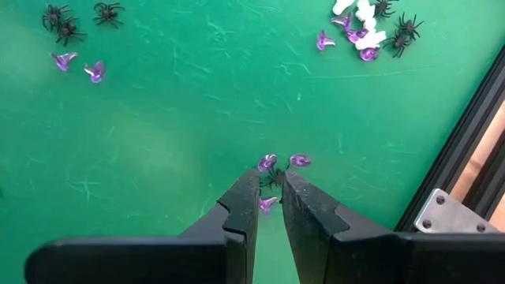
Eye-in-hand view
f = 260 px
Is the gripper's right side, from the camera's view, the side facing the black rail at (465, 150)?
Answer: Yes
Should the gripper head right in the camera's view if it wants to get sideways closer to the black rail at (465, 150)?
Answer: Yes
